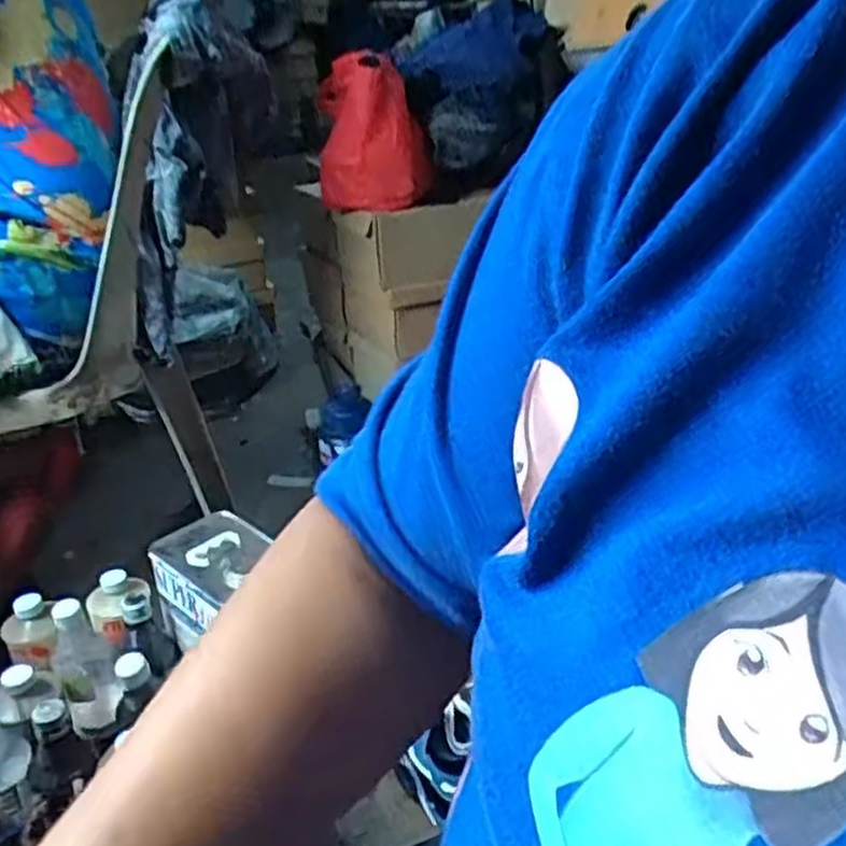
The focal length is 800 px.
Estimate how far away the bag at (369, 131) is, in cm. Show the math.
Opposite edges: (371, 51), (371, 212)
True size ≈ 21.7 cm
Apparent size = 212 - 51 = 161 px
Distance from the camera = focal length × true size / apparent size = 800 × 21.7 / 161 = 107.8 cm
